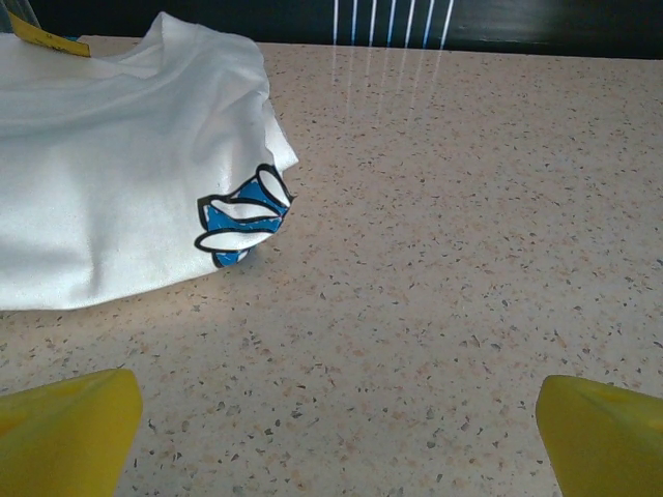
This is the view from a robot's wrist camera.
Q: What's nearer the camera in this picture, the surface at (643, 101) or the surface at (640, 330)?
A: surface at (640, 330)
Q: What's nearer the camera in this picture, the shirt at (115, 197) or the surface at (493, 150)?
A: shirt at (115, 197)
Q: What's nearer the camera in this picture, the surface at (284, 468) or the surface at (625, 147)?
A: surface at (284, 468)
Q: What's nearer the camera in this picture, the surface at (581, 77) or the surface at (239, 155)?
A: surface at (239, 155)
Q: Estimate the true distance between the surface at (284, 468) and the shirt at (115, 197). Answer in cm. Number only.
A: 13
